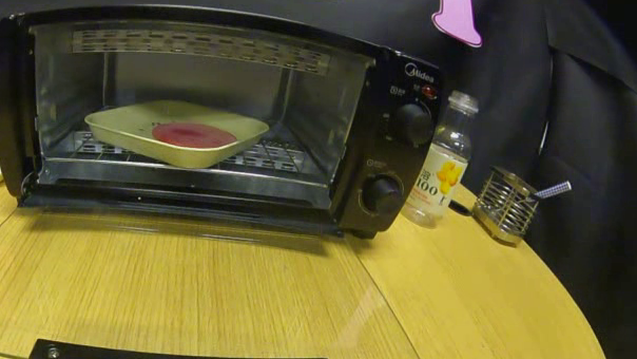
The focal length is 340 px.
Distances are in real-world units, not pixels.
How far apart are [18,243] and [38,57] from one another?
0.544 ft

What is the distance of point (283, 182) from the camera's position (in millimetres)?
290

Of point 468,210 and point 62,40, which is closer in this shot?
point 62,40

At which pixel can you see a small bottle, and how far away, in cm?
(441, 170), 37.8 cm

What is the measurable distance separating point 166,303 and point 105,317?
0.039m

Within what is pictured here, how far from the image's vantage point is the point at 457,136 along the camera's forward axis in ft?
1.227

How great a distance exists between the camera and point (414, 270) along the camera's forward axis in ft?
1.007

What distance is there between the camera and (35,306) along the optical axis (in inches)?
5.15

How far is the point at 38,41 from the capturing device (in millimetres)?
160

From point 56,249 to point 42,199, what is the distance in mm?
53

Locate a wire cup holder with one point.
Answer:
(508, 202)

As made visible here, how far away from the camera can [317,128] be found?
32.0 cm

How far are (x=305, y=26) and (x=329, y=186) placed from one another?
0.146m

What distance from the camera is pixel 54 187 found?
0.204 meters

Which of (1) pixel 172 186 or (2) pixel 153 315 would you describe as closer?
(2) pixel 153 315

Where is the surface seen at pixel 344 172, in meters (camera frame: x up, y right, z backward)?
(0.007, 0.021, -0.270)

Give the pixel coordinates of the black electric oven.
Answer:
[203,117]

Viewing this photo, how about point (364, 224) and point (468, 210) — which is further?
point (468, 210)

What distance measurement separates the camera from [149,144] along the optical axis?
0.814 ft

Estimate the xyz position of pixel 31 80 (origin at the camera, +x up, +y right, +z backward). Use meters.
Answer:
(0.097, -0.187, -0.168)
